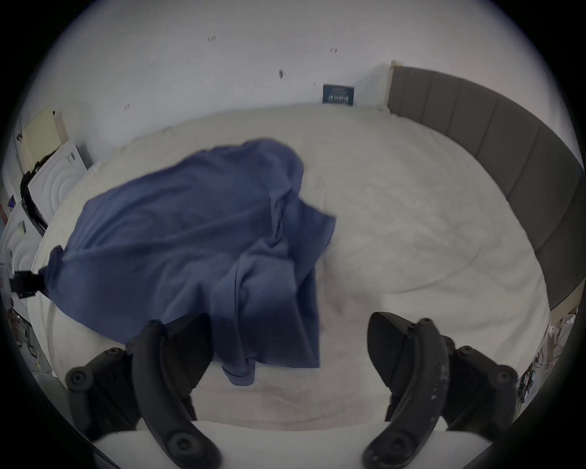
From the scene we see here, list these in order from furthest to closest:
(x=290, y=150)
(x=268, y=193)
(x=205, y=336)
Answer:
(x=290, y=150), (x=268, y=193), (x=205, y=336)

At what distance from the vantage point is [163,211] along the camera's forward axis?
0.169 meters

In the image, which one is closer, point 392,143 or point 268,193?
point 268,193

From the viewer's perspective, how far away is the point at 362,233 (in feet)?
0.619

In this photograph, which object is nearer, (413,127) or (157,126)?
(413,127)

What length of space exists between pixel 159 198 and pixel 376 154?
0.389 m

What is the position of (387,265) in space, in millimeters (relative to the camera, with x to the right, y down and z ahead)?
(98, 32, 163)

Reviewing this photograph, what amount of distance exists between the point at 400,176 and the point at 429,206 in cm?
7.9

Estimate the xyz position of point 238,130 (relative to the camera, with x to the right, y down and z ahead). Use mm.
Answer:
(-159, -302, 427)

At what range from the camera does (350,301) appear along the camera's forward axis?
0.143m

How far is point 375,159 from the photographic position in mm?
294

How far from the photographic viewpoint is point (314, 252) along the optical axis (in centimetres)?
12.9

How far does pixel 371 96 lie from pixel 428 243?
1.027m

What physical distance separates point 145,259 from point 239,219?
10.9 cm

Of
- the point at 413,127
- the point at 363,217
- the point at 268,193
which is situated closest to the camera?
the point at 268,193

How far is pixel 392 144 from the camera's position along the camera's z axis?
0.346 metres

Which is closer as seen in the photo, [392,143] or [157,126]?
[392,143]

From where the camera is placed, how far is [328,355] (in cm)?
11.6

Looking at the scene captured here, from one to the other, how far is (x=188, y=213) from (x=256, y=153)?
143mm

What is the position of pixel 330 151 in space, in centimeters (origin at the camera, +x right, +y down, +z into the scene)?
(7.3, -16.3, 31.0)

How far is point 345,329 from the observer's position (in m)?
0.129

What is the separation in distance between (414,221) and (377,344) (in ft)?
0.637

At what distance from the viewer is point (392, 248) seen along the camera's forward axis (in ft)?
0.574
